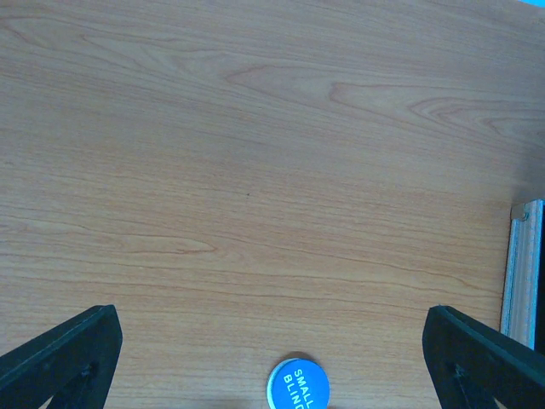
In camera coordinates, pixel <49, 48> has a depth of 296 mm.
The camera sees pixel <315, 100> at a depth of 338 mm.
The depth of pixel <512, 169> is 369 mm.
